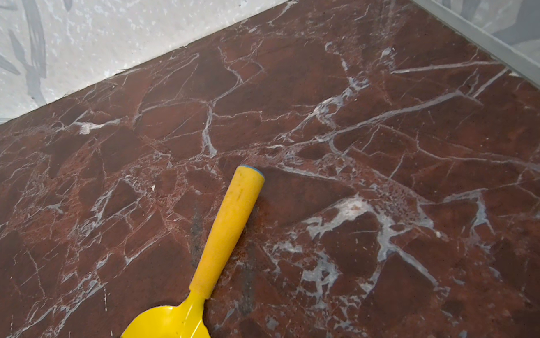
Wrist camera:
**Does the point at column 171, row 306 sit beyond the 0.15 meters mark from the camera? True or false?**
True

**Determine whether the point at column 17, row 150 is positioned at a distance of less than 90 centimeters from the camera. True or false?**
True

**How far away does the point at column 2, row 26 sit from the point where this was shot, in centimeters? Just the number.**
35.1

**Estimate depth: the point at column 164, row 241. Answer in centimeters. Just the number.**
23.4

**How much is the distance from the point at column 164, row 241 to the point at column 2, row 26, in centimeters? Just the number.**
40.6

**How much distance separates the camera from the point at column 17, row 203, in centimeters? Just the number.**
28.3

